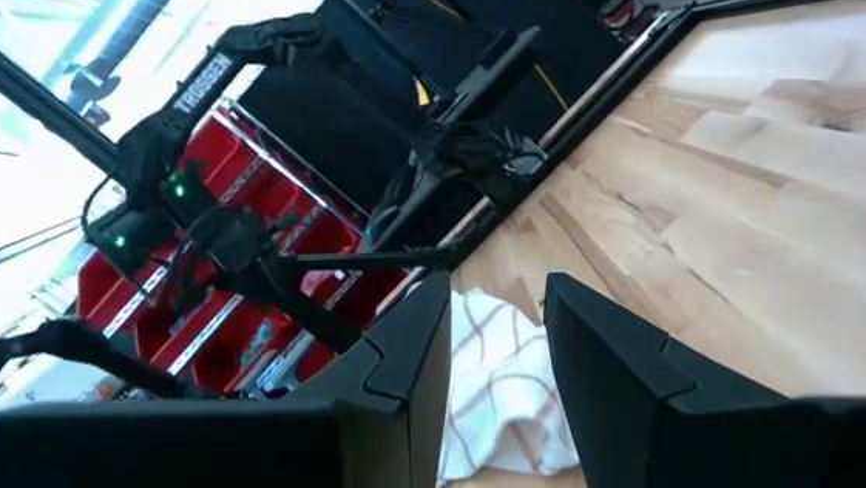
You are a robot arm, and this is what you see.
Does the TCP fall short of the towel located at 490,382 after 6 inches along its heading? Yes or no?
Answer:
Yes.
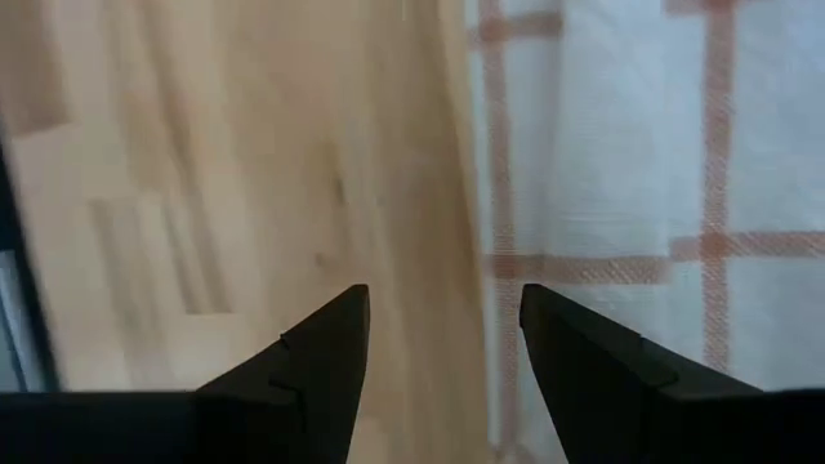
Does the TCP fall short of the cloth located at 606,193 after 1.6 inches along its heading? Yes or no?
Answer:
No.
